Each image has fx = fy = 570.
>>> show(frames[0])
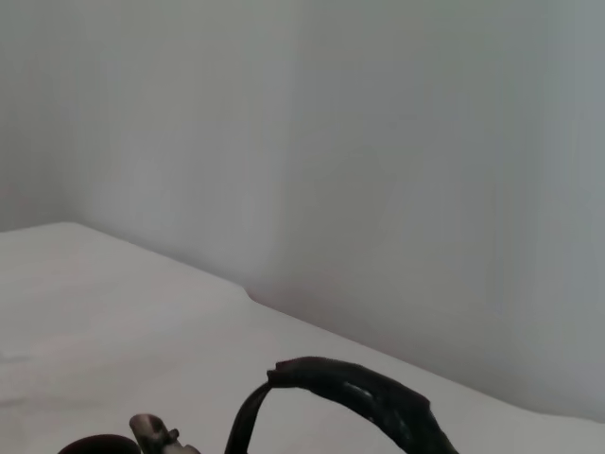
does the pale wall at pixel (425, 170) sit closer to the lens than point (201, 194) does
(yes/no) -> yes
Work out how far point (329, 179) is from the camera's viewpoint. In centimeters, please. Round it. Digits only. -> 59
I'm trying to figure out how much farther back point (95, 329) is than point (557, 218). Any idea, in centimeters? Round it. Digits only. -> 11
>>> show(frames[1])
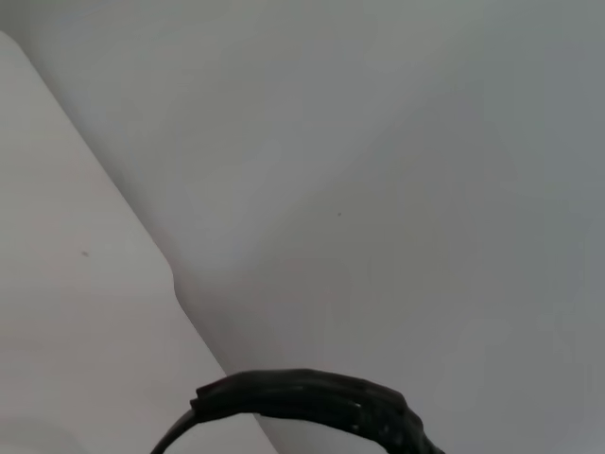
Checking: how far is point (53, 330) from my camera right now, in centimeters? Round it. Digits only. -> 37
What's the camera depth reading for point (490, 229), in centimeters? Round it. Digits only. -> 41
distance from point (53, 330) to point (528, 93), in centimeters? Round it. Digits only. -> 36
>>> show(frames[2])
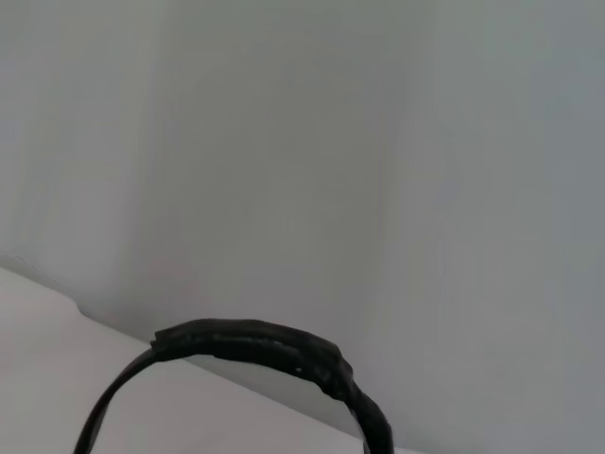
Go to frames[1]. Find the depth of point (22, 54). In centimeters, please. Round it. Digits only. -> 68
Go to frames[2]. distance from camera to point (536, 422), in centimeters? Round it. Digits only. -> 42
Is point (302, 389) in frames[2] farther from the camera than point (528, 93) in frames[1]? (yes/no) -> yes
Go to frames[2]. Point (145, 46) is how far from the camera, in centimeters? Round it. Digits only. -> 57
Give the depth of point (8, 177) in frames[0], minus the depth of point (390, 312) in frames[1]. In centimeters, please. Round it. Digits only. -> 65
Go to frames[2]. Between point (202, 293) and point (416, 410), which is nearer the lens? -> point (416, 410)
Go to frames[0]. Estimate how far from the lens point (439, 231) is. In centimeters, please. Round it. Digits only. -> 52
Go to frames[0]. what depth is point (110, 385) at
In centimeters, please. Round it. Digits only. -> 47
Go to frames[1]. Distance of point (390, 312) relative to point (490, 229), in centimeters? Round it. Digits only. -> 10
